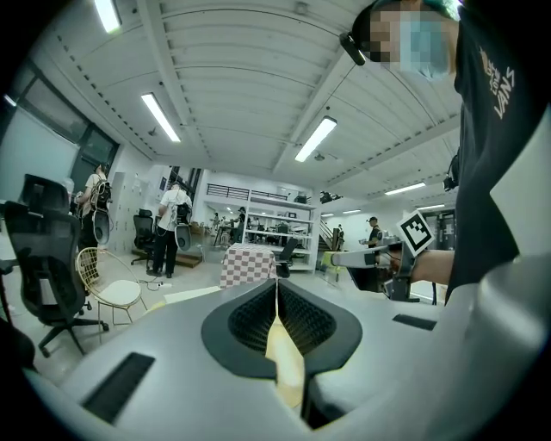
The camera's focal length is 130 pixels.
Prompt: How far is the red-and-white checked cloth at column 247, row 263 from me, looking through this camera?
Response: About 1.66 meters from the camera.

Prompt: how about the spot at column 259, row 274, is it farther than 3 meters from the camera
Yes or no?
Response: no

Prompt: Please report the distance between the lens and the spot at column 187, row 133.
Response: The camera is 2.33 meters from the spot at column 187, row 133.

